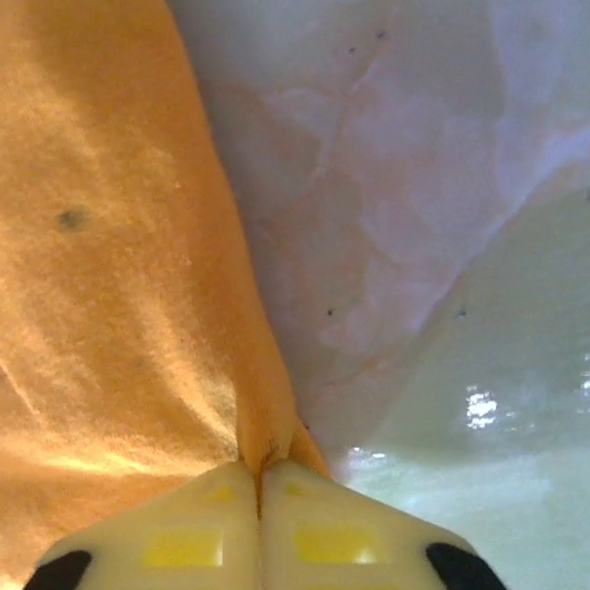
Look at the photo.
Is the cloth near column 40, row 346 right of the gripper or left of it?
left
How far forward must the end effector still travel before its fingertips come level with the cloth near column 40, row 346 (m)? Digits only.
0.015
